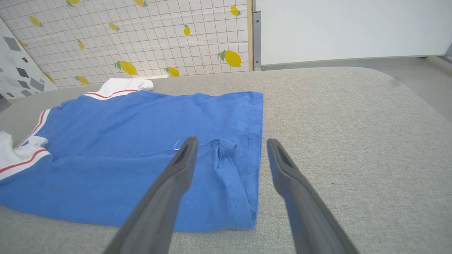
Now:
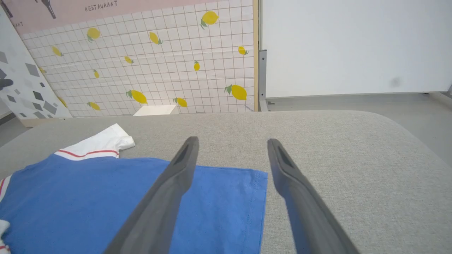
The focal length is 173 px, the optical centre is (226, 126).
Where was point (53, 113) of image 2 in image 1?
[41, 91]
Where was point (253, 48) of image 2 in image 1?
[246, 8]
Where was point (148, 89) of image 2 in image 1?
[137, 58]
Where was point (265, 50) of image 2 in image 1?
[260, 12]
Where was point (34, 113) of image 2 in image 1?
[22, 92]
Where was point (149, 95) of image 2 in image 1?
[139, 65]
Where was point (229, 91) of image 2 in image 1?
[223, 58]
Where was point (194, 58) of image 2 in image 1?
[184, 21]
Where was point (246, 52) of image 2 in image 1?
[239, 12]
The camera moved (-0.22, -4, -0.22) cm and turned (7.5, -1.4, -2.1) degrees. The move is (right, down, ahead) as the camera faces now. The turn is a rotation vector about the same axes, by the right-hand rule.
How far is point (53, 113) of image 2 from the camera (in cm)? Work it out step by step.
In image 1: (41, 91)
Lens distortion: too large to triangulate
Estimated depth: about 103.9 cm
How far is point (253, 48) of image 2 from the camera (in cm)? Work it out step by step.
In image 1: (246, 8)
Lens distortion: small
Corrected for the turn = (246, 8) rotated by (-7.5, 1.4, 2.1) degrees = (252, 39)
Disparity in y = 39 - 48 = -9 px, too small to triangulate
Estimated depth: about 69.5 cm
